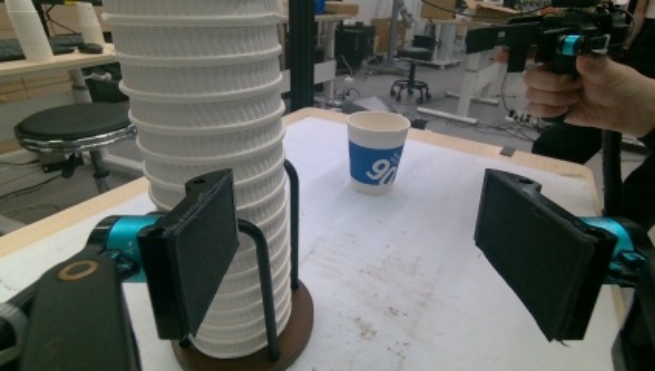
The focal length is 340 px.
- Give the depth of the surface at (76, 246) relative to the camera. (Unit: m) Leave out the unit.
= 0.340
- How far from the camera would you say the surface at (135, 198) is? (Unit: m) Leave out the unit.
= 0.426
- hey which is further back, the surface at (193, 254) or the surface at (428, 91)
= surface at (428, 91)
